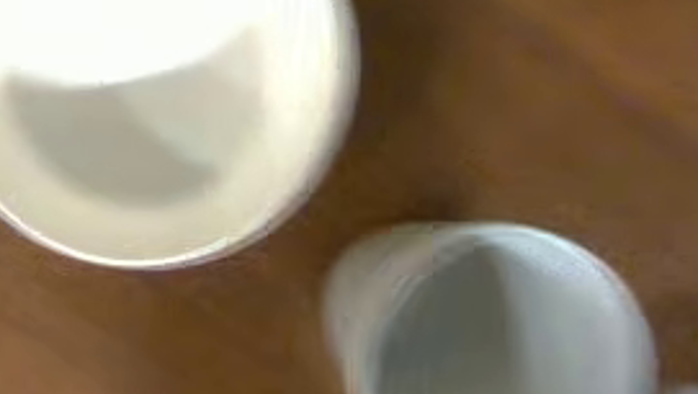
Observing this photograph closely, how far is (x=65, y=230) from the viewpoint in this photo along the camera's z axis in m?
0.24

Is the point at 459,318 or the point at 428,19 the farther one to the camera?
the point at 428,19

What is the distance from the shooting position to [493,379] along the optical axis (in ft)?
0.77

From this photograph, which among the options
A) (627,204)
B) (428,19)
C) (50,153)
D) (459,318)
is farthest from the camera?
(627,204)

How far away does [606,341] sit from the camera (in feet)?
0.78

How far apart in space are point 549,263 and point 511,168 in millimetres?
86

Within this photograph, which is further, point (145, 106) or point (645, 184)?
point (645, 184)

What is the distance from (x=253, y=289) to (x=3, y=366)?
0.09 meters

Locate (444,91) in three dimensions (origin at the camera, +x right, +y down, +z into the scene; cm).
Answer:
(3.1, -3.7, 30.2)

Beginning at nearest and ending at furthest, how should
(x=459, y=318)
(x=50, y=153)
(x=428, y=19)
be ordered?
(x=459, y=318), (x=50, y=153), (x=428, y=19)

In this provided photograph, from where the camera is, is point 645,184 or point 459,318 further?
point 645,184

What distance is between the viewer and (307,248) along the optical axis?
29.6 cm

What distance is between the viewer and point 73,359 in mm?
280

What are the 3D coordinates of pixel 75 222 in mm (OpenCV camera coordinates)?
(-83, 8, 244)

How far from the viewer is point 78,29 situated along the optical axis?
265 millimetres

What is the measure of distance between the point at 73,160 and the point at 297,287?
0.09 m

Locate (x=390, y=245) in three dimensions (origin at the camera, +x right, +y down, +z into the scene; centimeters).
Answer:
(1.2, 1.6, 27.6)

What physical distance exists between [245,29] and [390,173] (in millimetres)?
71

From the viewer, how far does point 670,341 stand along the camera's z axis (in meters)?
0.33

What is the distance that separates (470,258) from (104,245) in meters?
0.10

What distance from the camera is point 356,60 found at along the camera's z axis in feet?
0.96

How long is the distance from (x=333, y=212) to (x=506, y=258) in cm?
8.6

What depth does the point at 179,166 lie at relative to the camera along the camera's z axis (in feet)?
0.91
